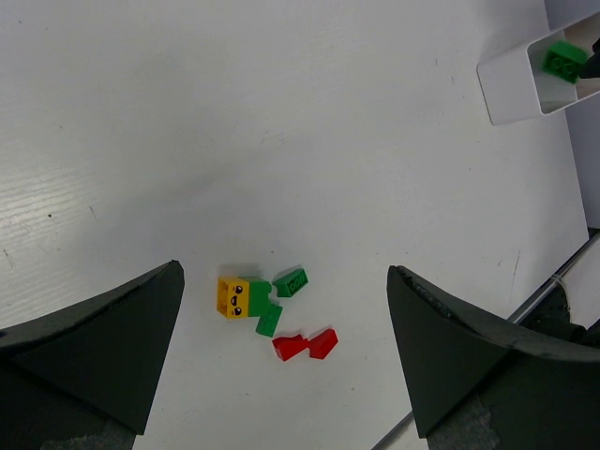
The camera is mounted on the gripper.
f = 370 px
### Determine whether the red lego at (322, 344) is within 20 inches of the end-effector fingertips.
Yep

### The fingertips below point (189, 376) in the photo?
Nope

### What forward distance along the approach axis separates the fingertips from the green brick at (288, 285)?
10.5 centimetres

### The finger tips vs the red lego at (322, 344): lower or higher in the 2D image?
Higher

